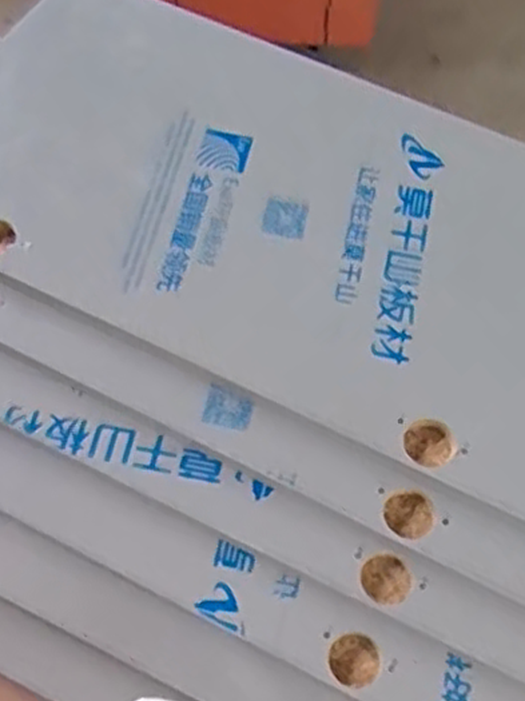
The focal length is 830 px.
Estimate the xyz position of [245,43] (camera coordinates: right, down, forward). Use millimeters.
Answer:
(-15, -275, 756)

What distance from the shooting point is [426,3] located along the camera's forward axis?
2181 millimetres

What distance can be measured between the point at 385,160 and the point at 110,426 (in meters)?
0.316

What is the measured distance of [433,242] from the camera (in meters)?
0.659

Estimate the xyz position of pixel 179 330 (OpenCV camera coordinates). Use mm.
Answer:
(-61, -15, 617)

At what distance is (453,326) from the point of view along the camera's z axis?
2.032 ft

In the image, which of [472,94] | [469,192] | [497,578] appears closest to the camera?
[497,578]

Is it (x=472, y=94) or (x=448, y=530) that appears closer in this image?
(x=448, y=530)

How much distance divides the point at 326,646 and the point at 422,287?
275 millimetres

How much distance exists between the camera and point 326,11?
191.2 centimetres

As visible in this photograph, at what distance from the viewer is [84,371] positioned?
62.2cm

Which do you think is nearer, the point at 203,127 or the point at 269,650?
the point at 269,650

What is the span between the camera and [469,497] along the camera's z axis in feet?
1.845

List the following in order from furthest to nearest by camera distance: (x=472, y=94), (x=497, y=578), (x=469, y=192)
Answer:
(x=472, y=94), (x=469, y=192), (x=497, y=578)

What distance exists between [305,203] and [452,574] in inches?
12.14

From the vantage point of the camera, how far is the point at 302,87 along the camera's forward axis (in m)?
0.744

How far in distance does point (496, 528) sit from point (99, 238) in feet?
1.197

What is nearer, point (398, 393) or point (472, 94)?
point (398, 393)

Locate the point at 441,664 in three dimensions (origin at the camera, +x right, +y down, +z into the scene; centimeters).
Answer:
(12.0, 21.0, 54.8)

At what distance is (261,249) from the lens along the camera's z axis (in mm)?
651

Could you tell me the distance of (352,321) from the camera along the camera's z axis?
24.39 inches

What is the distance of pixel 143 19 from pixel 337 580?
1.738 feet

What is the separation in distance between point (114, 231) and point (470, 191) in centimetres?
29.0
